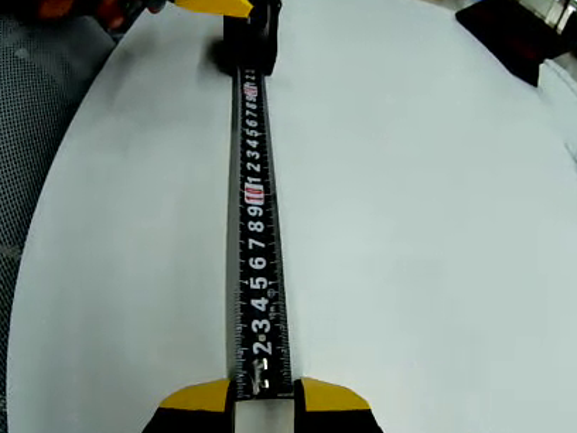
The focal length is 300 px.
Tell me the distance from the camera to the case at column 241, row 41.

22.9 centimetres

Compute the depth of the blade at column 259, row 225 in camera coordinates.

15.3 centimetres

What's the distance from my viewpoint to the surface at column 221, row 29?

27.9 centimetres

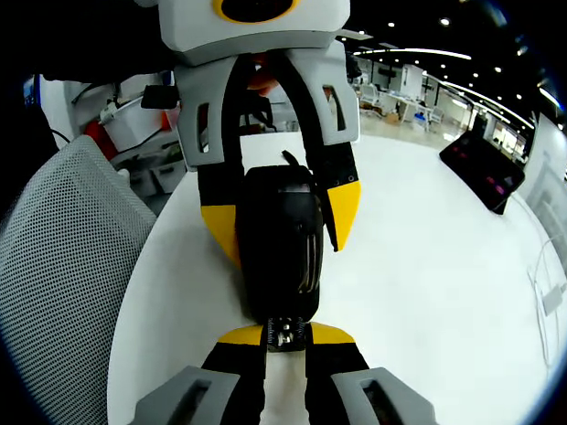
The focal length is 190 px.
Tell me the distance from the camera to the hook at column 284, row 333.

10.4 centimetres

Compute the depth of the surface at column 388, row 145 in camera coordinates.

40.6 centimetres

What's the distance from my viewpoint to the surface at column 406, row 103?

272.0 centimetres

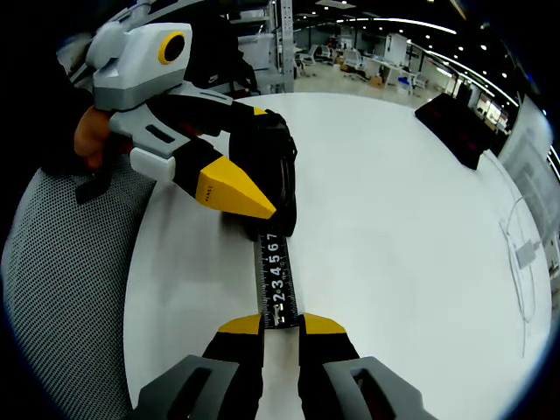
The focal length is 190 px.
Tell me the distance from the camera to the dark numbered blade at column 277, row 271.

12.9 centimetres

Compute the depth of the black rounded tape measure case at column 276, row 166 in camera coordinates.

14.6 centimetres

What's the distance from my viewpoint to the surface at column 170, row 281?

14.8 centimetres

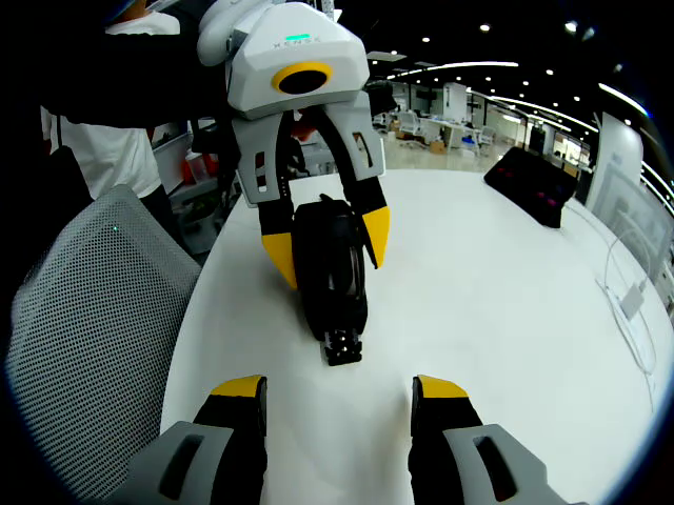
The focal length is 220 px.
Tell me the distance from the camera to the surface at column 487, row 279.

20.2 centimetres

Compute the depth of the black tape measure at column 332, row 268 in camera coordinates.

14.0 centimetres

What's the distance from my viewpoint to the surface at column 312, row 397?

13.3 centimetres

